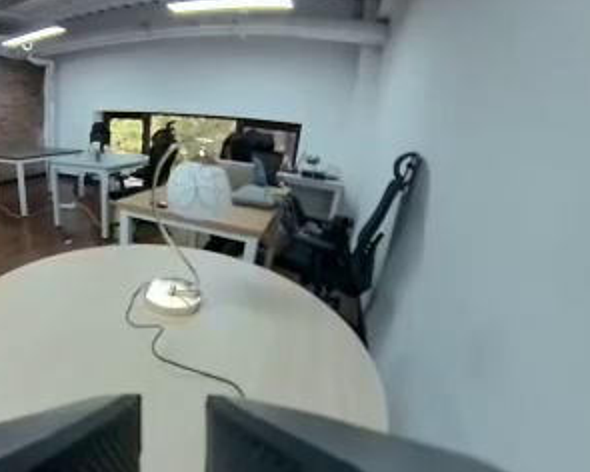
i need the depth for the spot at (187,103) 4.04m.
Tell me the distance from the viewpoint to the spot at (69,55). 3.91m.
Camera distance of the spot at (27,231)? 2.29m.
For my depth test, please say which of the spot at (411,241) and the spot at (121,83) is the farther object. The spot at (121,83).
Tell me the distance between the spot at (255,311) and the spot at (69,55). 5.97m.
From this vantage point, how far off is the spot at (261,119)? 4.00m.
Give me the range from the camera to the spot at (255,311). 0.75m.
